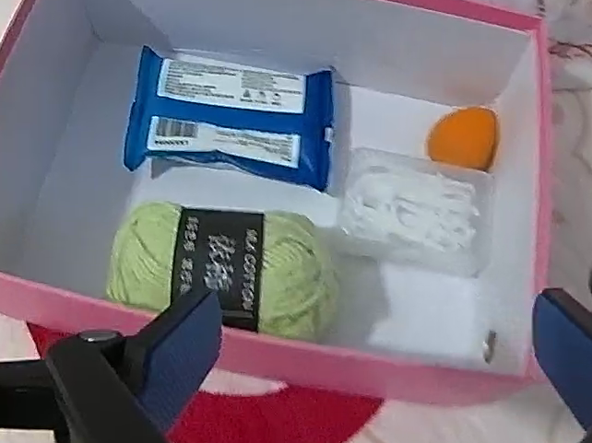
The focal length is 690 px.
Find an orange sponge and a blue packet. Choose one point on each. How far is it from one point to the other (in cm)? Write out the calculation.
Orange sponge: at (466, 139), depth ≈ 42.2 cm
Blue packet: at (200, 110), depth ≈ 40.9 cm
Difference in the image plane ≈ 16.2 cm
Depth difference = 42.2 - 40.9 = 1.3 cm
Straight-line distance = sqrt(difference in the image plane^2 + depth difference^2) = sqrt(16.2^2 + 1.3^2) = 16.3 cm
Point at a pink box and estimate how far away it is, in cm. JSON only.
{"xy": [36, 192], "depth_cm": 38.4}
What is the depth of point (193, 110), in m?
0.41
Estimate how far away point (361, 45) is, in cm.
42.1
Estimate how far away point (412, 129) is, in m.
0.45
